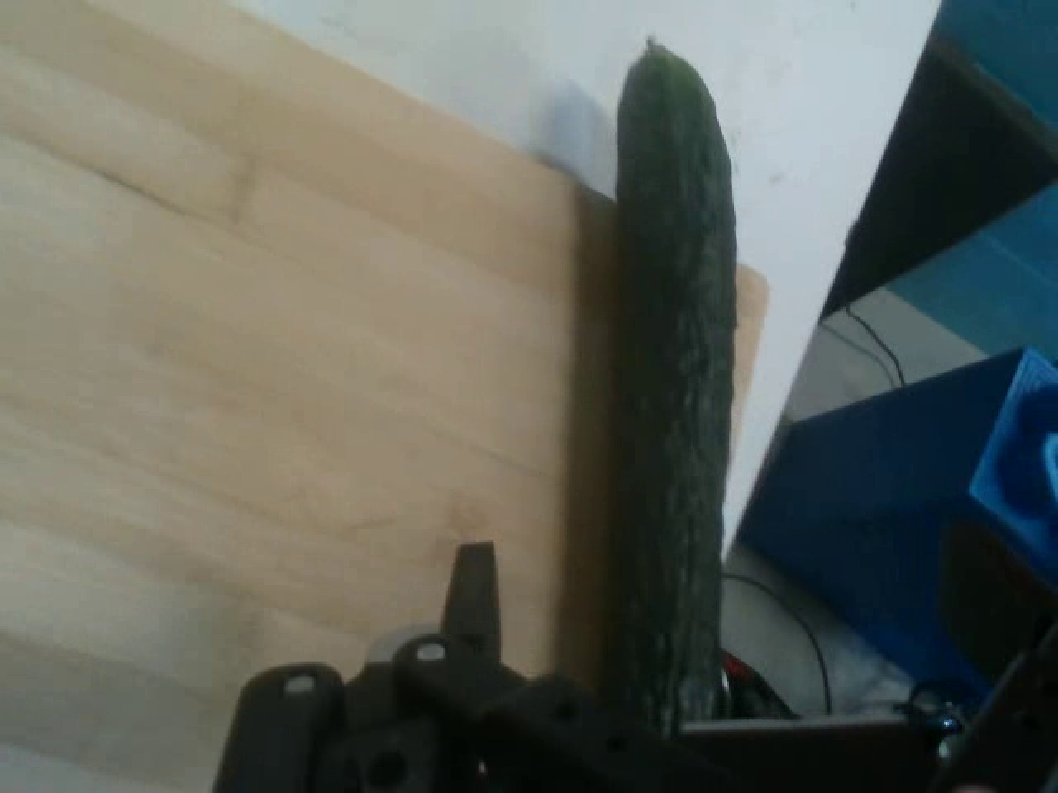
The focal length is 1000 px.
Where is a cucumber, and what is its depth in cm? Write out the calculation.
Pixel: (673, 367)
Edge pixels: (615, 387), (733, 391)
Apparent span = sqrt((733 - 615)**2 + (391 - 387)**2) = 118 px
Actual span ~ 3.5 cm
Depth = focal length * actual span / apparent span = 1000 * 3.5 / 118 = 29.7 cm
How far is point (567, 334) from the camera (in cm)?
32.2
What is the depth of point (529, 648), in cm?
29.1
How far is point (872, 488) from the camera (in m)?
0.880
